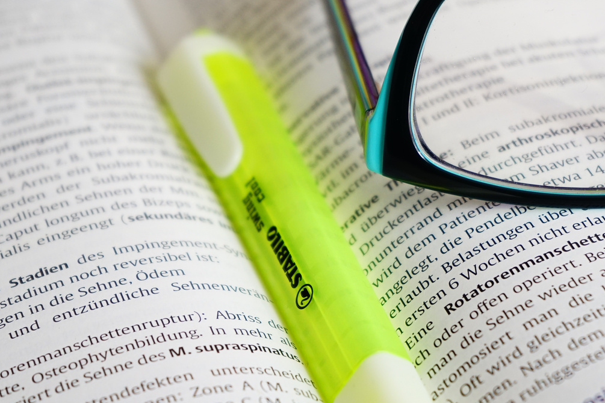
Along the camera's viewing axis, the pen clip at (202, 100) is 7in out.
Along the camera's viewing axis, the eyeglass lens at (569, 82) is 6in out.
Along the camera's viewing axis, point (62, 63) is 7in out.
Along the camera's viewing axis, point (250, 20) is 7in out.
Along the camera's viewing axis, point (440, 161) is 6in out.
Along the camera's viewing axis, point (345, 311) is 6in out.
